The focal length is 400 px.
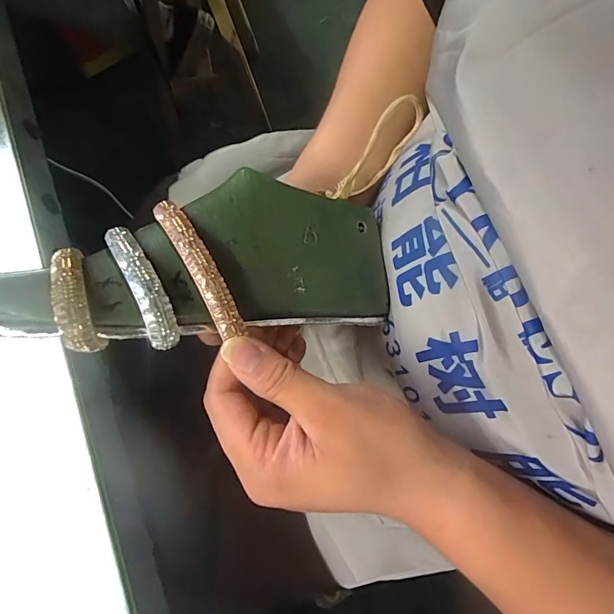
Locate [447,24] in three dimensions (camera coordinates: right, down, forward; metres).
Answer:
(0.069, -0.137, 0.195)

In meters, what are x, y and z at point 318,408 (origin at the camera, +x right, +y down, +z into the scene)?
(0.005, 0.045, 0.178)

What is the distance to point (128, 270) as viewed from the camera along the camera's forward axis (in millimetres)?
188

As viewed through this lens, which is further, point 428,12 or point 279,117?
point 279,117

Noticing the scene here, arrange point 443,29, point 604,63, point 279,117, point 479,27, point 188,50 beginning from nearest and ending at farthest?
point 604,63 < point 479,27 < point 443,29 < point 188,50 < point 279,117

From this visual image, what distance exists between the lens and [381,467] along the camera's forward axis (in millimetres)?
171

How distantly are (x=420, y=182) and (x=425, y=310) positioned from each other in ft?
0.265

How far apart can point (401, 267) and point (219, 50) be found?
3.444 feet

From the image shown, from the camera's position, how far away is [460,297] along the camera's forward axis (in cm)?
21.3

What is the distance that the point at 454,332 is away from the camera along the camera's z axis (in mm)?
216

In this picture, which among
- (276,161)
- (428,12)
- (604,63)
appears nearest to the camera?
(604,63)

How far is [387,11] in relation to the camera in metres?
0.301

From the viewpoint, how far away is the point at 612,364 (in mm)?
138

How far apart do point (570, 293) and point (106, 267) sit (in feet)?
0.656

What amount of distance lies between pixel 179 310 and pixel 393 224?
14.8cm

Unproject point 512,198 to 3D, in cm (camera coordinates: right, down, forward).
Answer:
(8.0, -4.2, 15.6)

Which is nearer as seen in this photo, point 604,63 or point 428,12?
point 604,63

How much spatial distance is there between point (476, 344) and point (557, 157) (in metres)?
0.097

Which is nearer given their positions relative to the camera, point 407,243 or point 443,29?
point 443,29

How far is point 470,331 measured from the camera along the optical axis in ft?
0.689

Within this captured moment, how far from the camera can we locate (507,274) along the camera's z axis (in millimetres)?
186

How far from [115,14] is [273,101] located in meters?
0.509

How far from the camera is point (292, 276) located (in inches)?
8.93
